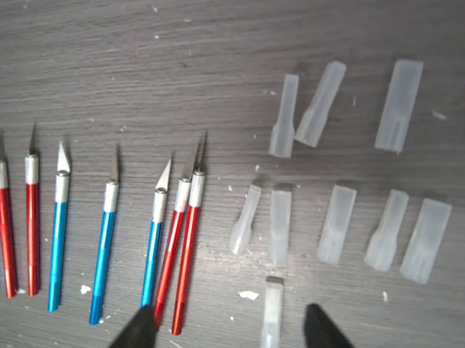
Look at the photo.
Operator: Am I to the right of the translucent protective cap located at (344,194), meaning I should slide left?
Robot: no
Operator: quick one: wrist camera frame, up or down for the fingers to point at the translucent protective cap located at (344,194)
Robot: up
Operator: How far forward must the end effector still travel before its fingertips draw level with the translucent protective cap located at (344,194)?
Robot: ~0.058 meters
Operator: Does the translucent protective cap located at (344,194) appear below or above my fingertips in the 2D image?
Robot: above
